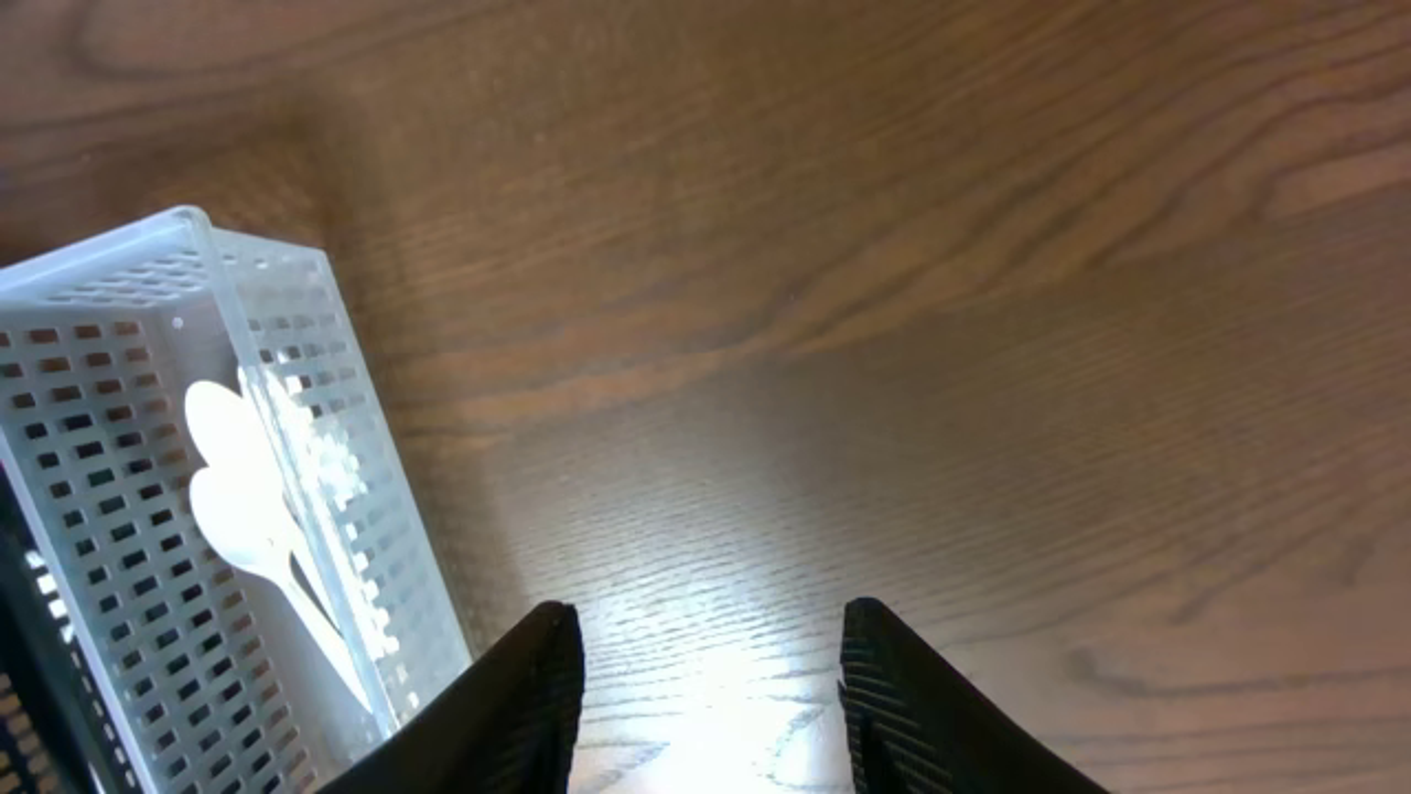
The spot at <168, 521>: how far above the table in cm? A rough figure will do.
3
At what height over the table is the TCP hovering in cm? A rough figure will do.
26
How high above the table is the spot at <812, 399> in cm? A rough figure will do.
0
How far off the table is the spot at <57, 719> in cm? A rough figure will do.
9
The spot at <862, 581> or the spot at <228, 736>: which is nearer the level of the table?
spot at <862, 581>
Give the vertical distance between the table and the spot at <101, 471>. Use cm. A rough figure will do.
5
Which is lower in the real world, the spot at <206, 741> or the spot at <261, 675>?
spot at <261, 675>
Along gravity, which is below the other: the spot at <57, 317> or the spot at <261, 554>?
spot at <261, 554>
